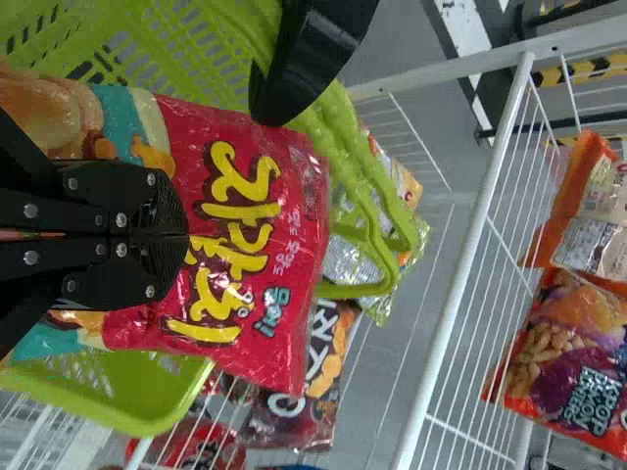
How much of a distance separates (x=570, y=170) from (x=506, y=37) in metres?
2.74

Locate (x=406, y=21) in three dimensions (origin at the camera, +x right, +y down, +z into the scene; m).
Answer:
(0.423, -1.020, 1.839)

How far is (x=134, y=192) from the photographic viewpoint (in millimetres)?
135

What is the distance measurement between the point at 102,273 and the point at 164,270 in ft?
0.10

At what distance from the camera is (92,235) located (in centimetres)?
11.9

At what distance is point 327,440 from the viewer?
1.694 ft

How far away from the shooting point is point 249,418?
0.46 m

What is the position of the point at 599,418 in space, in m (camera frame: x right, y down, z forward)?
(0.236, 0.157, 0.321)

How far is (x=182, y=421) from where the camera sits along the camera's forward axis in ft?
1.50

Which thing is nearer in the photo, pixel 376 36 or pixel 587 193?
pixel 587 193

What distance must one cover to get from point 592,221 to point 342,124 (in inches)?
13.31

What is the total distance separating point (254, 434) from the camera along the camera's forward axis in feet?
1.51

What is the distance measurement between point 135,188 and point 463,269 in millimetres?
233

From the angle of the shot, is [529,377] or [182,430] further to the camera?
[182,430]

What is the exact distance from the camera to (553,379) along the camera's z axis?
347mm

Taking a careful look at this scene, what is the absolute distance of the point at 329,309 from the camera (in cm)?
48.2

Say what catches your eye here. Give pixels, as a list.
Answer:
- red bag (265,322)
- green basket wall (187,49)
